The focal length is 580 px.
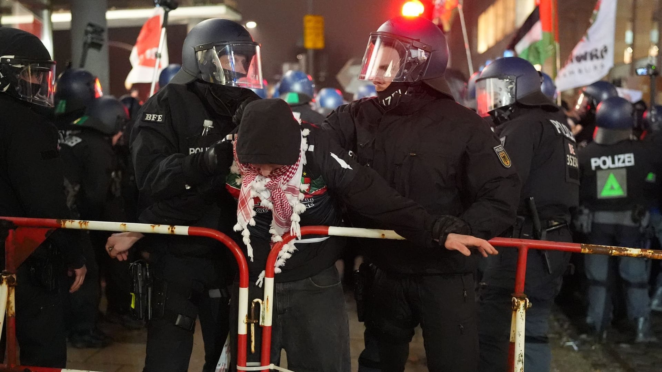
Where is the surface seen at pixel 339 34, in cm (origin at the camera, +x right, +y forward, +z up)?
(49, 3544, 921)

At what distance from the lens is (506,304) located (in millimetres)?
3602

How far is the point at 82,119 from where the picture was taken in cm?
516

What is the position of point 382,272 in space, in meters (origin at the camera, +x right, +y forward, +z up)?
(0.27, 3.00, -0.45)

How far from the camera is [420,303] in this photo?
9.33 feet

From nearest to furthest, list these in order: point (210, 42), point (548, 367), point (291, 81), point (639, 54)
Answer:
point (210, 42), point (548, 367), point (291, 81), point (639, 54)

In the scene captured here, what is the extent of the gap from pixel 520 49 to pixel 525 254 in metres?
5.57

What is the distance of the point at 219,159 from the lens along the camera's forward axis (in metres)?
2.43

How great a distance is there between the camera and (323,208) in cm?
271

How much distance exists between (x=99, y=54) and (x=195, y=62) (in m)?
6.02

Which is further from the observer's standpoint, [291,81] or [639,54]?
[639,54]

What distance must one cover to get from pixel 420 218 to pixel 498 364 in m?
1.51

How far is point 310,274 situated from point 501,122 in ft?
6.73

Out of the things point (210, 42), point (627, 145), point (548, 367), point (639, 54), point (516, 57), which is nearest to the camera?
point (210, 42)

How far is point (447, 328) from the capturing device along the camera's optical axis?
2.76 m

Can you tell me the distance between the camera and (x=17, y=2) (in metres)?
17.2

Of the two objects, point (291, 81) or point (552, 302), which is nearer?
point (552, 302)

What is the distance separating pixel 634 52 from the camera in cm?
1505

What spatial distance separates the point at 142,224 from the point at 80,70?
3651mm

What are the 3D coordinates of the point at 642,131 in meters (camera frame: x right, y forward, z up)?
(3.59, 6.71, 0.63)

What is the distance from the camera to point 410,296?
2.87 metres

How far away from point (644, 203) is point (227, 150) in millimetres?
4572

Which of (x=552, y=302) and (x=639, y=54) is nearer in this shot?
(x=552, y=302)
